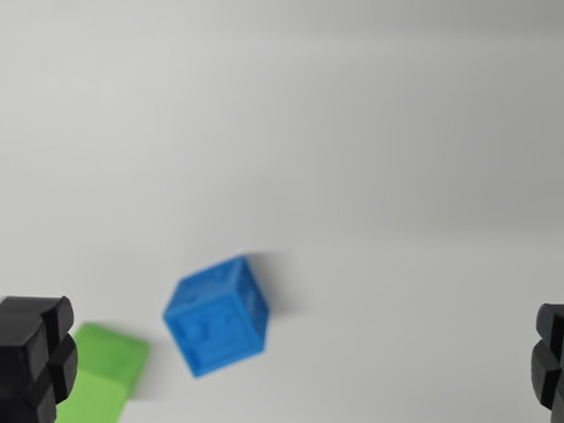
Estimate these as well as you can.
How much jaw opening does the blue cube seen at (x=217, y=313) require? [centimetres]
The blue cube seen at (x=217, y=313): about 7.1 centimetres.
